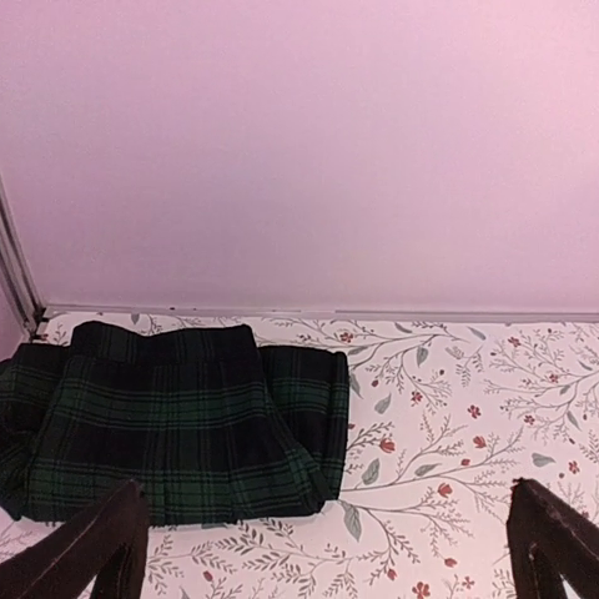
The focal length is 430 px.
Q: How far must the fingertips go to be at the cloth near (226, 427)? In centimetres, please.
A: 27.5
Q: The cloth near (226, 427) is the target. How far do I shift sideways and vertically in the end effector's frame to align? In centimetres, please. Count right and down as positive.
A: -8.7, 16.6
